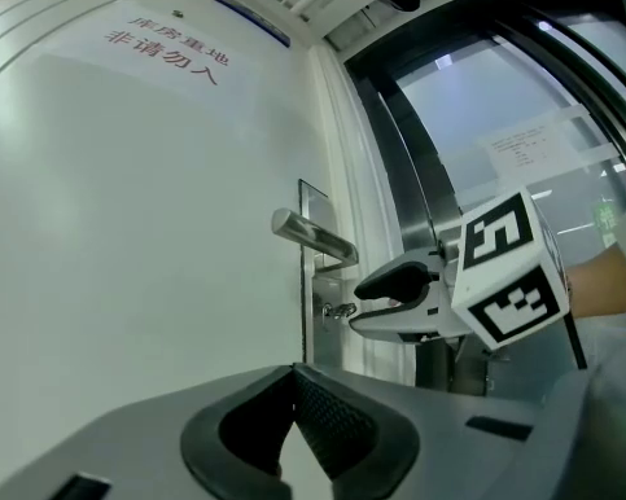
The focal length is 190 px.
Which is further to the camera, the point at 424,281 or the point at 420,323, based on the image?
the point at 424,281

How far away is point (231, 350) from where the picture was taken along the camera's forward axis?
15.1cm

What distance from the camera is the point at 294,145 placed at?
31.3 cm

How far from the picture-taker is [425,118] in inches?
28.15

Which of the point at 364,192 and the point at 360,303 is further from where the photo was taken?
the point at 364,192

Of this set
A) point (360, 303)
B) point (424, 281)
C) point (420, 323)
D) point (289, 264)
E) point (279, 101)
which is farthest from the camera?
point (279, 101)

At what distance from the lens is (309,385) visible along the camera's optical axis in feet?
0.27

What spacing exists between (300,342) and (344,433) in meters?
0.16

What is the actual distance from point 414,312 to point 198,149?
0.27 meters

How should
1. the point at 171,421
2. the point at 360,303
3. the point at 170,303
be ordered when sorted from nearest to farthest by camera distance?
the point at 171,421, the point at 170,303, the point at 360,303

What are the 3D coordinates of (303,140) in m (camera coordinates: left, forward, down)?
(0.013, 0.340, -0.202)

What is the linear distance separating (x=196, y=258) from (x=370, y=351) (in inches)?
10.30

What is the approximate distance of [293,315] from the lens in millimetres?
216

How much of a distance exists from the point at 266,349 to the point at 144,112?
27.9 centimetres

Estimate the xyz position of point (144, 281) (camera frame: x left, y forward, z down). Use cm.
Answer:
(12.6, 11.5, 2.2)

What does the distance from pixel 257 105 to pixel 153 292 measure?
12.12 inches

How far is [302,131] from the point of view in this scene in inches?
13.66

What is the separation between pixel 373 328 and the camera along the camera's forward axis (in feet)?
0.60

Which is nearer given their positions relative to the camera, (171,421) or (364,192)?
(171,421)

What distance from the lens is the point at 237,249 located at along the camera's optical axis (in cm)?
18.7

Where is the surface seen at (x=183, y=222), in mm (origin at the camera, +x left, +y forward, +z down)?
(113, 151, -27)

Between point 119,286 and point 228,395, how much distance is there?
0.382 feet

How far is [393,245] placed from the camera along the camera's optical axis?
0.38 m
